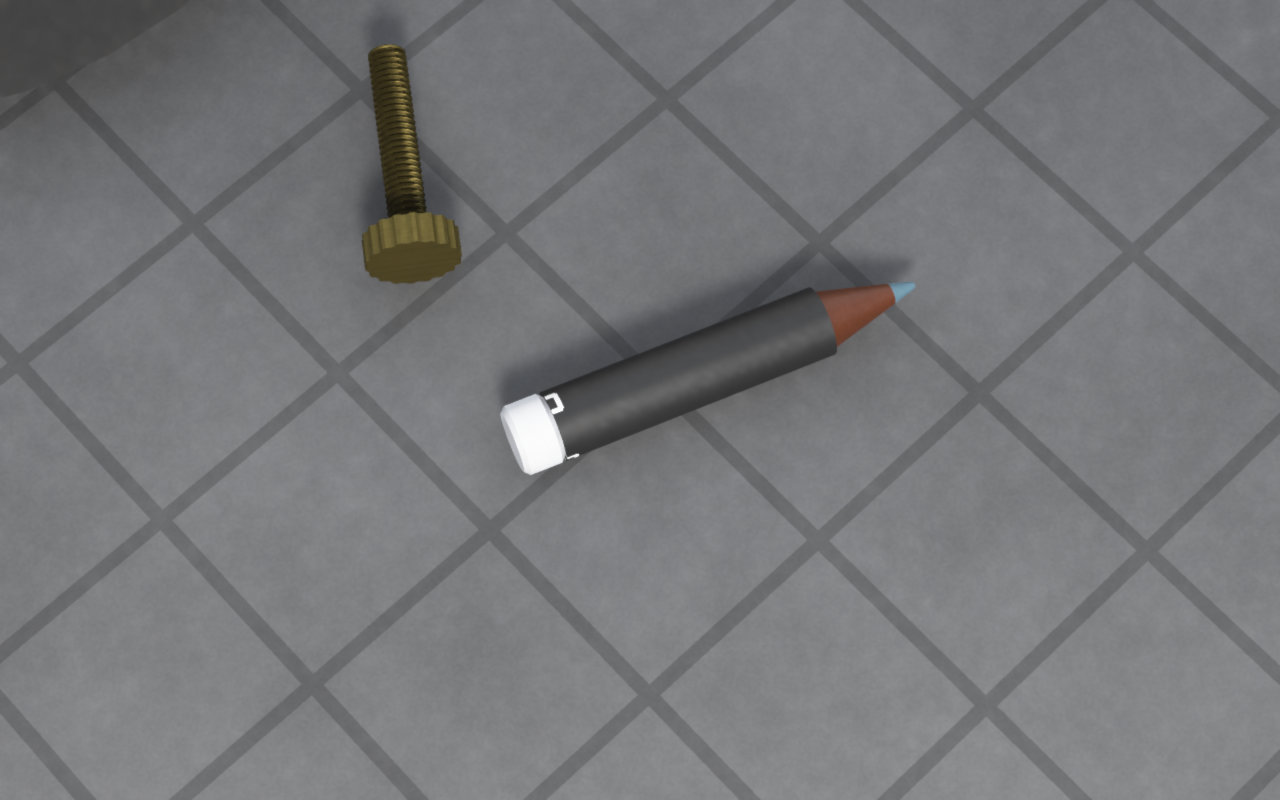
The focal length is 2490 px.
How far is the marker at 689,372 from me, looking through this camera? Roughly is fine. ~48 centimeters
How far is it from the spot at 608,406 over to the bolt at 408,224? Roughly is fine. ~5 centimeters
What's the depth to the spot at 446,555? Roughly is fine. ~48 centimeters
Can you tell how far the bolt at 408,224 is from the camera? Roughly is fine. ~48 centimeters
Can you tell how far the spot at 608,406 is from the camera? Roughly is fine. ~47 centimeters
